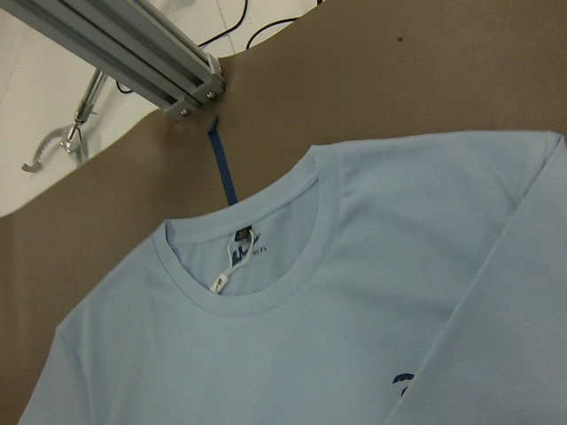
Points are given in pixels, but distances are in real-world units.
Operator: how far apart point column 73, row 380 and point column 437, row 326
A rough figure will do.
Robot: roughly 35 centimetres
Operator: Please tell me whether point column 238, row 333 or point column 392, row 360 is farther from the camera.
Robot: point column 238, row 333
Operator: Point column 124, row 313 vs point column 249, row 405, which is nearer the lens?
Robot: point column 249, row 405
